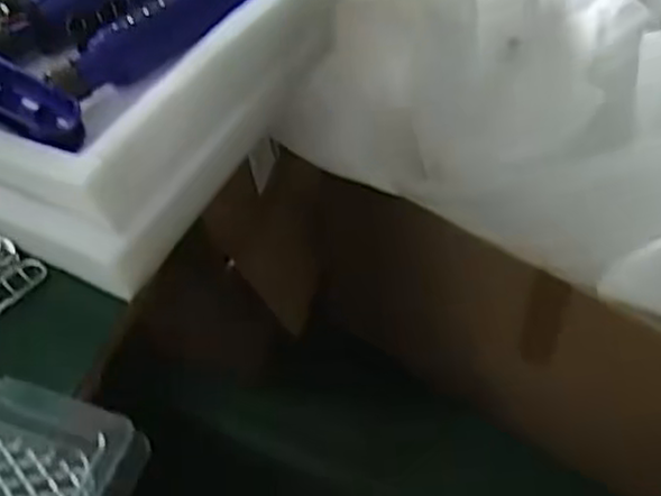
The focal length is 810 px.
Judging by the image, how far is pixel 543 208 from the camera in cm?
107.5

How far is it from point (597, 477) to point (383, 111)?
57.5 cm

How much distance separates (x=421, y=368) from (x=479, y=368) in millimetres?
90

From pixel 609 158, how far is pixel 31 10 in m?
0.75

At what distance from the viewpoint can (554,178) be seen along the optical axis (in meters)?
1.08

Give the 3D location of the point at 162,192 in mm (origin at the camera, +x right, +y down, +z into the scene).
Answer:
(-107, -35, 513)

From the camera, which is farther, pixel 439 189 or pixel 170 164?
pixel 439 189

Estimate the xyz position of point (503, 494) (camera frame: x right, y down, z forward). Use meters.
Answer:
(0.247, 0.352, 1.165)

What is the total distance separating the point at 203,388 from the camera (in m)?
1.14

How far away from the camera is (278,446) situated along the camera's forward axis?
3.909 feet

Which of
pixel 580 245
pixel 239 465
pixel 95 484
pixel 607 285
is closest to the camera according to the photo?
pixel 95 484

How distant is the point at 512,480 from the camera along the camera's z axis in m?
1.16

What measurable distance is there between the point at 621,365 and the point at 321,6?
644 mm

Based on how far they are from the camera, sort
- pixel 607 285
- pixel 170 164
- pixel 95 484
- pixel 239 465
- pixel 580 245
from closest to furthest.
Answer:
pixel 95 484 < pixel 170 164 < pixel 607 285 < pixel 580 245 < pixel 239 465

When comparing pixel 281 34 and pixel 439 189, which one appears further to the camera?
pixel 439 189

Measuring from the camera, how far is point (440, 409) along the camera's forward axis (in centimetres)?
121.3

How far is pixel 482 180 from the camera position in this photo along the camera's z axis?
3.615 feet

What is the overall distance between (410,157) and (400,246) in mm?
119

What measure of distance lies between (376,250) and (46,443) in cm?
71.3

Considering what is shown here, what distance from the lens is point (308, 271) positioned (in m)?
1.16

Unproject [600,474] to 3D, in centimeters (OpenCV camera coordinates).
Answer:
(36.8, 30.8, 111.5)

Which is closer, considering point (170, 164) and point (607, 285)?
point (170, 164)

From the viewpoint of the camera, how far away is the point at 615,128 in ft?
3.48
